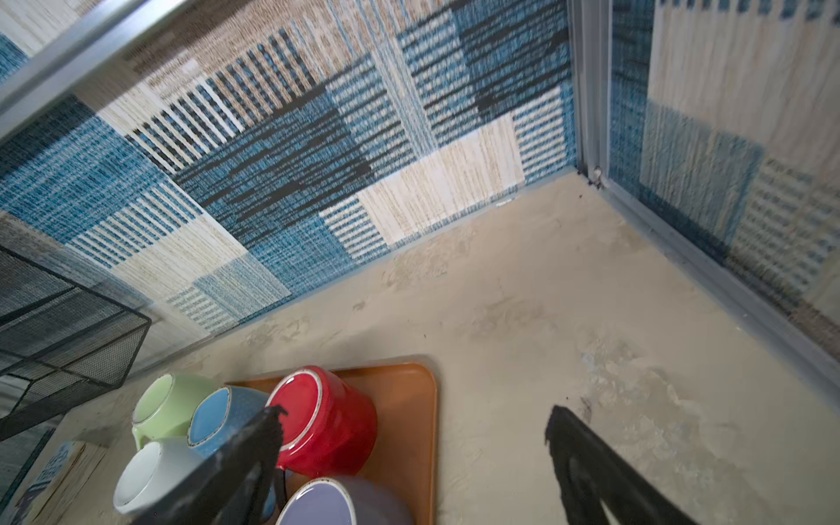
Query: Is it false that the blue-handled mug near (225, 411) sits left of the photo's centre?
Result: no
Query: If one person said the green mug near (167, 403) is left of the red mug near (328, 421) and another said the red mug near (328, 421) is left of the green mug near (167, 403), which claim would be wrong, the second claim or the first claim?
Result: the second claim
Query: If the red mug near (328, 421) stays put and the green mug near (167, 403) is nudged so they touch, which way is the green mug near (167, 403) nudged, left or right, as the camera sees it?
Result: right
